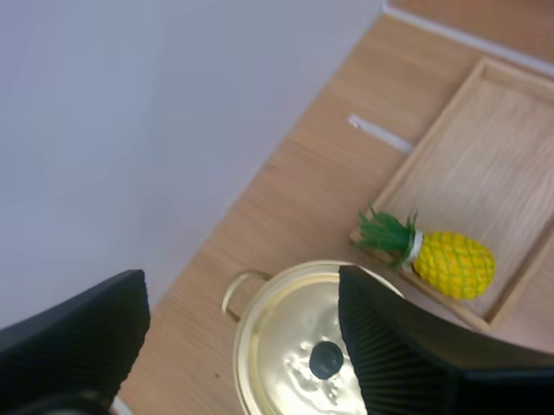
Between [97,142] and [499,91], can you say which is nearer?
[97,142]

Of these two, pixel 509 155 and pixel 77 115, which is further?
pixel 509 155

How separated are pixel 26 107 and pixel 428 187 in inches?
14.04

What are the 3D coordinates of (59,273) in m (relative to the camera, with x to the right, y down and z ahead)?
(-0.176, 0.053, 0.262)

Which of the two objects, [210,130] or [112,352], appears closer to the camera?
[112,352]

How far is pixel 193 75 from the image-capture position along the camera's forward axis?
0.259m

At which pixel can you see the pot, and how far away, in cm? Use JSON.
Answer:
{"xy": [285, 345], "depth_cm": 30.2}

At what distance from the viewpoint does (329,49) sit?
40.4cm

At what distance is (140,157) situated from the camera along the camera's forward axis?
0.861 ft

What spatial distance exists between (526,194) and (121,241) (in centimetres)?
40.2

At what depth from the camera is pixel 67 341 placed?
7.6 cm

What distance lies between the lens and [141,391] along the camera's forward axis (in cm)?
39.1

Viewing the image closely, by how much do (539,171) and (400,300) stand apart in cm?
35.6

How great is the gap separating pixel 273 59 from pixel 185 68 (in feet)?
0.354

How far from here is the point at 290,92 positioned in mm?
389

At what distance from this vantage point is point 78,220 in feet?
0.814

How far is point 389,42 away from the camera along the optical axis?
0.442 meters

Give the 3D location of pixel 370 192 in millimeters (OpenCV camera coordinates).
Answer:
(102, -17, 394)
